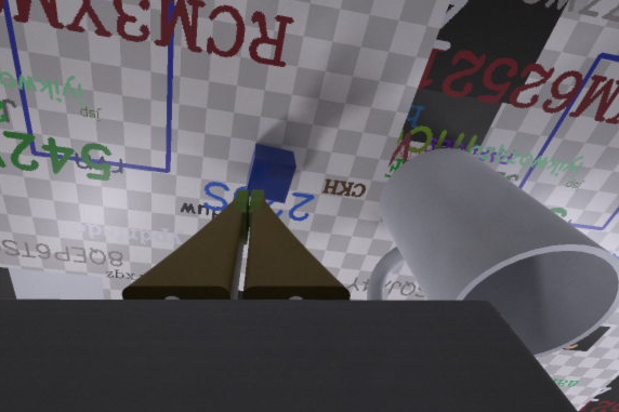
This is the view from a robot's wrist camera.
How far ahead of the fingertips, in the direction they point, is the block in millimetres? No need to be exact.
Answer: Close to 18 mm.
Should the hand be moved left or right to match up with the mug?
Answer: Right, that's it.
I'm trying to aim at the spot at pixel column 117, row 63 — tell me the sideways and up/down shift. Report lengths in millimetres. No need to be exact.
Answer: Shift it 69 mm left and 63 mm up.
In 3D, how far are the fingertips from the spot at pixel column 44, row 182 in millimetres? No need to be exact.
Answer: Approximately 134 mm.
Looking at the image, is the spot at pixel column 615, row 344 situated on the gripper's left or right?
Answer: Going by the photo, right.
